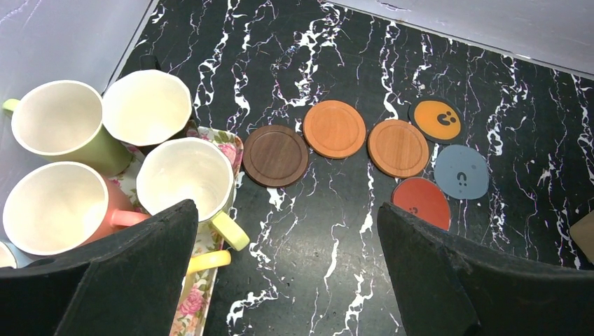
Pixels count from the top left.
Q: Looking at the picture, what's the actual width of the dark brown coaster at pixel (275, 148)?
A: 8.5 cm
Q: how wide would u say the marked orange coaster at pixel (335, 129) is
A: 8.9 cm
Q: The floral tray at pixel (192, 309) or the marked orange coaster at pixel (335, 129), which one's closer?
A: the floral tray
